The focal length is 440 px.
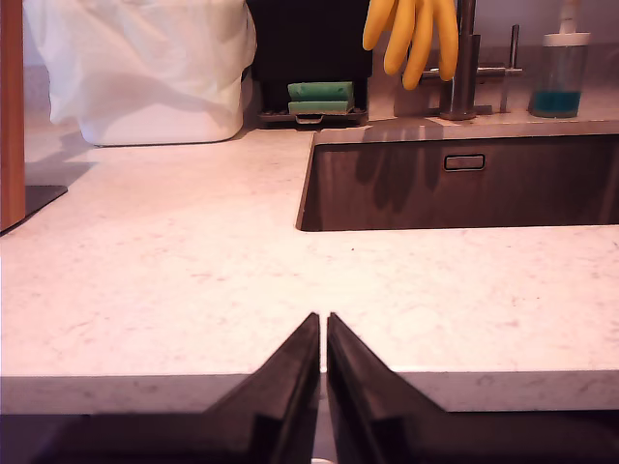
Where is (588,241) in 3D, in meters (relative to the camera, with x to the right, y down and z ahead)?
(0.156, 0.005, 0.253)

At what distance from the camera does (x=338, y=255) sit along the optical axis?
0.803ft

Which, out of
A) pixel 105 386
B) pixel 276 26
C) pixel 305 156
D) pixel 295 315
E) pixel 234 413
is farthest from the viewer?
pixel 276 26

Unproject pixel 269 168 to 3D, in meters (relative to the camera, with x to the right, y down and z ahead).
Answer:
(-0.045, -0.063, 0.434)

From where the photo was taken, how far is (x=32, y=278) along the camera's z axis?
0.229m

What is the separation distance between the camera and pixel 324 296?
0.677 feet

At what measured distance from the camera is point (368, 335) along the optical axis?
177mm

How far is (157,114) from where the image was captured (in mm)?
548

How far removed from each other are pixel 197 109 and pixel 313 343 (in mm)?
510

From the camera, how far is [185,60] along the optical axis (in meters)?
0.532

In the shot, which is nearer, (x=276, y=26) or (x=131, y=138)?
(x=131, y=138)

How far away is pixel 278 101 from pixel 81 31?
0.970ft

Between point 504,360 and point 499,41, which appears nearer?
point 504,360

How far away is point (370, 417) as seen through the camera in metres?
0.075

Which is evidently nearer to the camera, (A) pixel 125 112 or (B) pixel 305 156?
(B) pixel 305 156

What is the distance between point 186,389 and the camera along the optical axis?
6.35 inches

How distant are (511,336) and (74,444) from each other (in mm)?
162

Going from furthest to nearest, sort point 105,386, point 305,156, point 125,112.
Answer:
point 125,112 > point 305,156 > point 105,386

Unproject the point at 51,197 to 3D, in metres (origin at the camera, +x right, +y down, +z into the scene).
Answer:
(-0.211, -0.028, 0.355)

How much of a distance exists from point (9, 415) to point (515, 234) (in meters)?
0.264

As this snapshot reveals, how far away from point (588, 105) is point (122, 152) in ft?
2.422

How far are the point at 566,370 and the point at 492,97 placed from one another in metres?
0.712

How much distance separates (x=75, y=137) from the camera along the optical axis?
0.608 m
